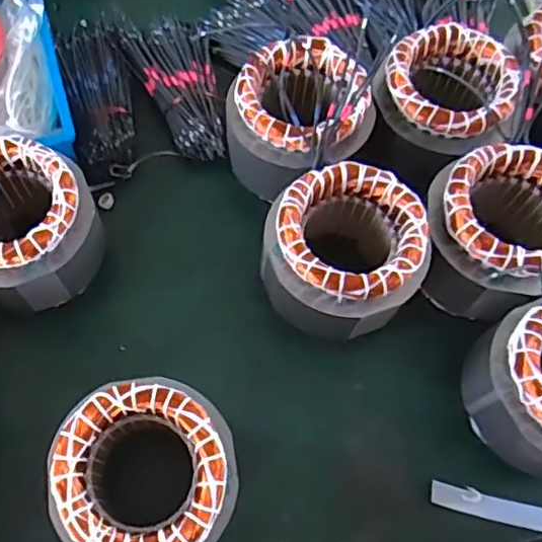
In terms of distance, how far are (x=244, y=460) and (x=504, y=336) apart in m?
0.260

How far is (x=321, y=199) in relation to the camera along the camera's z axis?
57.5cm

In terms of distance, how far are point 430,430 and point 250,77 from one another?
0.394 meters

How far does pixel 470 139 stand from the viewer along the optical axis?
0.629 m

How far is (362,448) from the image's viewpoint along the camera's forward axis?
0.589m

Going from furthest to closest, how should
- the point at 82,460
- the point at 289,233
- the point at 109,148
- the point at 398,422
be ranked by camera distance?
the point at 109,148
the point at 398,422
the point at 289,233
the point at 82,460

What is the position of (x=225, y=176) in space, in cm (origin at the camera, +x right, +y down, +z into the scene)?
(-5.6, -11.2, 70.6)

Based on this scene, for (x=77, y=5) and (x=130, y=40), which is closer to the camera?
(x=130, y=40)

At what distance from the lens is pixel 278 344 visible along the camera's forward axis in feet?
2.026

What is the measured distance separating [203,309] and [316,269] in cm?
15.6

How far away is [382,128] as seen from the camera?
64.2 cm

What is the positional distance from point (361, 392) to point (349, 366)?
0.094ft

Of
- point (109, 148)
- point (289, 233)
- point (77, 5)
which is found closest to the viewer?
point (289, 233)

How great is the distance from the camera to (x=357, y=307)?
553 mm

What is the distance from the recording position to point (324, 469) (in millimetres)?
577

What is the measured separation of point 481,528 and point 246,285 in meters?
0.319

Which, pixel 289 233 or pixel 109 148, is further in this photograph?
pixel 109 148

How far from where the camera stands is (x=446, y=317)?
2.087 ft

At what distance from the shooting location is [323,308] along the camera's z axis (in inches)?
21.99

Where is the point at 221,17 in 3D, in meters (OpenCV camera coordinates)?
(-0.065, -0.327, 0.763)

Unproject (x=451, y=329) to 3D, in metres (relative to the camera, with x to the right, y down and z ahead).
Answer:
(0.182, 0.060, 0.633)

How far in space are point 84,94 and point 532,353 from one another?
54.4 centimetres

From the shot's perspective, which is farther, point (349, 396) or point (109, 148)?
point (109, 148)
